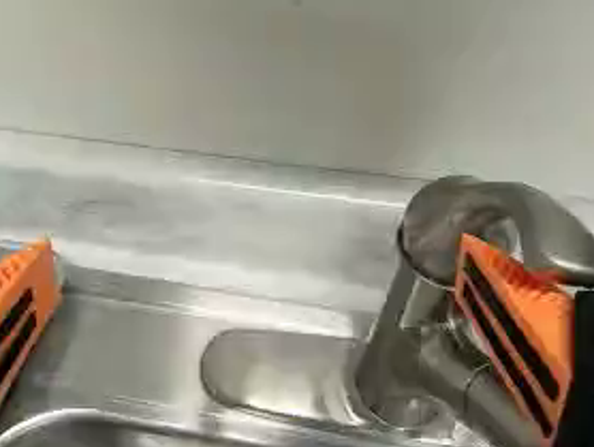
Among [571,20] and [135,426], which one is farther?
[135,426]

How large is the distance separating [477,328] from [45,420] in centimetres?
27.3

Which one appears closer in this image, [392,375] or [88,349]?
[392,375]

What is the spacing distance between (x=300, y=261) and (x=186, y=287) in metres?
0.086

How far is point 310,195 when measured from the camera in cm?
33.6

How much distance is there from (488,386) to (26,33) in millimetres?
298

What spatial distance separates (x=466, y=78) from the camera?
276mm

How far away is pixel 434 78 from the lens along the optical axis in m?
0.278

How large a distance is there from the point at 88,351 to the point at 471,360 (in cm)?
24.7

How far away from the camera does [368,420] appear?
0.329 m

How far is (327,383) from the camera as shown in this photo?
0.340m

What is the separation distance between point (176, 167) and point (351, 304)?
161 millimetres

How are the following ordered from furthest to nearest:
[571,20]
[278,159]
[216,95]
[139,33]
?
[278,159]
[216,95]
[139,33]
[571,20]

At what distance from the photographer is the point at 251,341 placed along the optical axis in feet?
1.161

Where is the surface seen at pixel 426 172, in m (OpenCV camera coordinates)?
(0.084, -0.035, 0.338)

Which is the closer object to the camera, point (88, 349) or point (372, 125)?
point (372, 125)

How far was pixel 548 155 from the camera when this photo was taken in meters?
0.312

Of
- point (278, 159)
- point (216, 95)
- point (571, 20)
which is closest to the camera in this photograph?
point (571, 20)

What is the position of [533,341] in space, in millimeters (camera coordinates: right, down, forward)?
(60, 29, 141)

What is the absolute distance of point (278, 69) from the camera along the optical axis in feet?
0.924

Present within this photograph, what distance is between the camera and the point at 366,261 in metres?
0.372

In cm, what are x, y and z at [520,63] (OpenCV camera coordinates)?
(11.7, -8.5, 26.5)

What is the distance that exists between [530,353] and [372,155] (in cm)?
20.1
